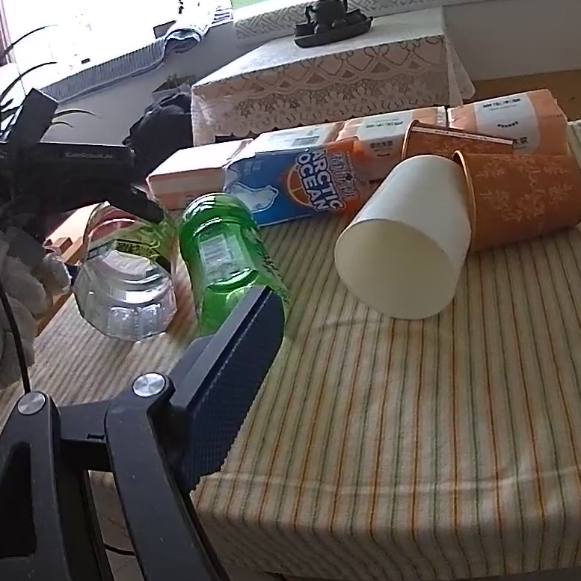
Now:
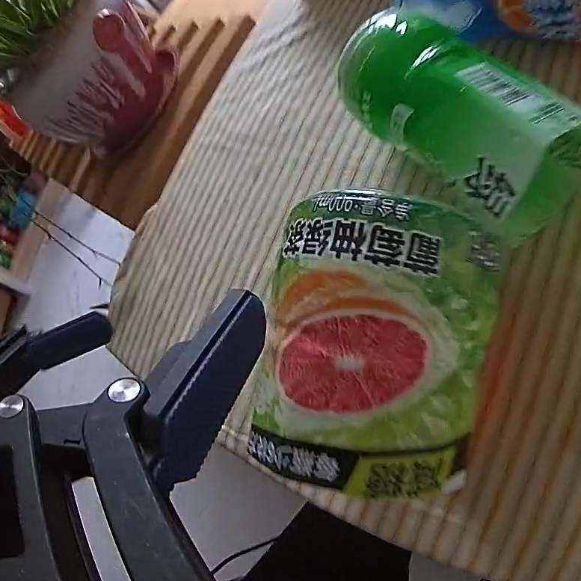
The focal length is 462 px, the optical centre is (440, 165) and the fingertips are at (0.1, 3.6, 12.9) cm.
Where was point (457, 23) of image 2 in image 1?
[263, 203]
